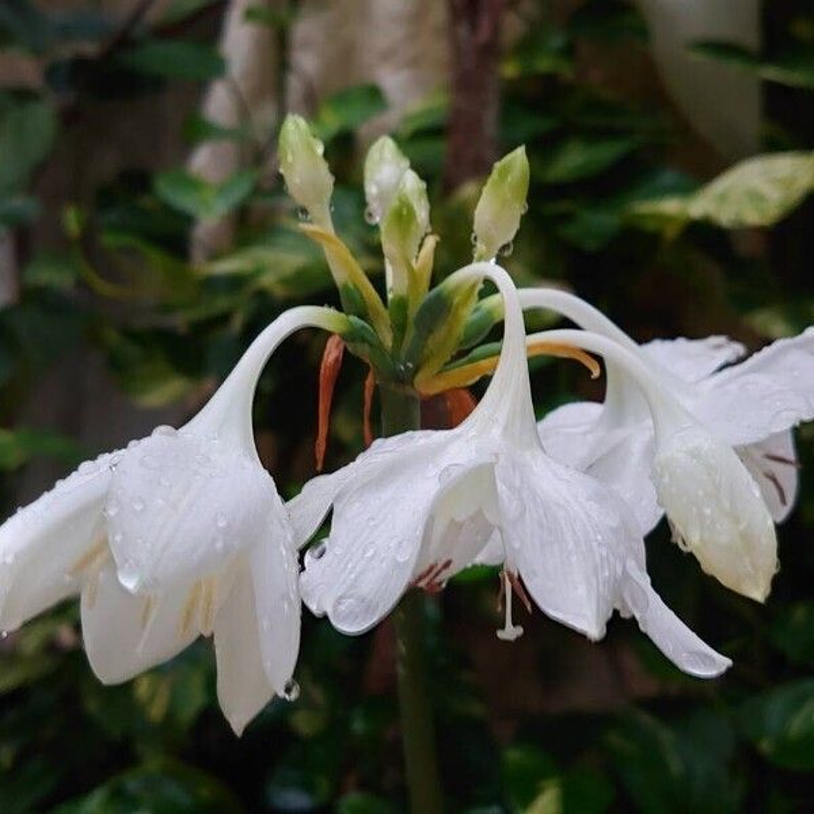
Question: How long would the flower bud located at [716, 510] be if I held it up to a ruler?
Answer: Around 3.3 centimeters

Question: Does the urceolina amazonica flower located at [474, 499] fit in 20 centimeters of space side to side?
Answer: Yes

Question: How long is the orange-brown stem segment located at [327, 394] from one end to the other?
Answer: Around 2.7 centimeters

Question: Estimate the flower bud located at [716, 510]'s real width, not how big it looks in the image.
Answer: Around 1.7 centimeters

